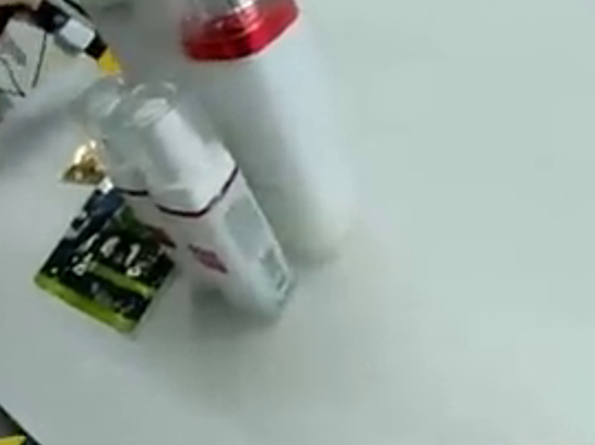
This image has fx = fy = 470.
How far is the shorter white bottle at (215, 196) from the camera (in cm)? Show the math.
Real span ≈ 3.2 cm
Edge pixels: (166, 222), (243, 183)
Span in pixels = sqrt((243 - 166)^2 + (222 - 183)^2) = 86 px
Depth = focal length * real span / span in pixels = 470 * 3.2 / 86 = 17.5 cm
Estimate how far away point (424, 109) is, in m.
0.279
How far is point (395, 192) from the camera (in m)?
0.244
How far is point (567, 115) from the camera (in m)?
0.233
